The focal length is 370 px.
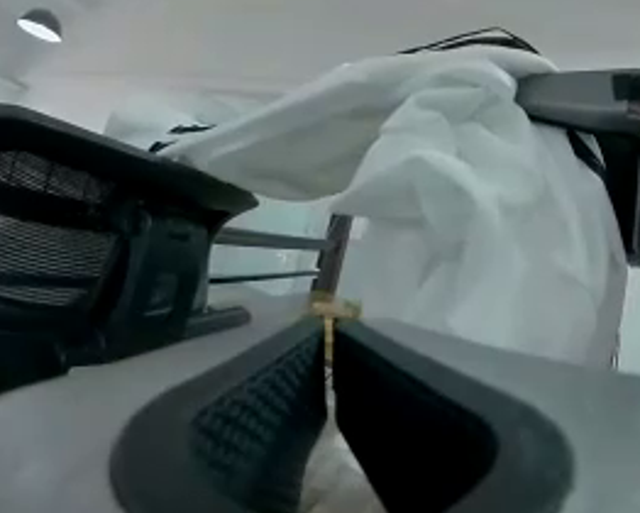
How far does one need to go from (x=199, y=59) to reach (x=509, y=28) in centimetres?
309.7

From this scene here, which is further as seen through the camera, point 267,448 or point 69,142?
point 69,142

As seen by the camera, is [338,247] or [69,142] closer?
[69,142]

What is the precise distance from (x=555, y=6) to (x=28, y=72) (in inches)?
294.51

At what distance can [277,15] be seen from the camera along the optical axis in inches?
120.35

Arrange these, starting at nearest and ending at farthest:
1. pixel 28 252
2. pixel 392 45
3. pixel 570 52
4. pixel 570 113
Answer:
pixel 570 113 → pixel 28 252 → pixel 570 52 → pixel 392 45

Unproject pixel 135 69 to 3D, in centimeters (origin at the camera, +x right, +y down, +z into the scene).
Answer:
(-230.2, -214.1, 380.9)

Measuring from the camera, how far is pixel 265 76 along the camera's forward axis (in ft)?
10.285

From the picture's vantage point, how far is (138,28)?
3.776 m

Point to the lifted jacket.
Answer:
[470,189]

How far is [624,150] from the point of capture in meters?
0.178

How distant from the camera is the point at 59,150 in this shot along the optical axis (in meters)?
0.197

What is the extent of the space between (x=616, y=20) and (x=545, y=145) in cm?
325.7

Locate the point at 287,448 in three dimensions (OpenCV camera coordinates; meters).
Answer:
(-0.009, 0.054, 0.105)

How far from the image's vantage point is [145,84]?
381.5 centimetres

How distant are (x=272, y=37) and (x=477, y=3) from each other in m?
1.947

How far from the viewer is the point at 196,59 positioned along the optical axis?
11.339 feet

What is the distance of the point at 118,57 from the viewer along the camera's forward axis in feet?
12.858
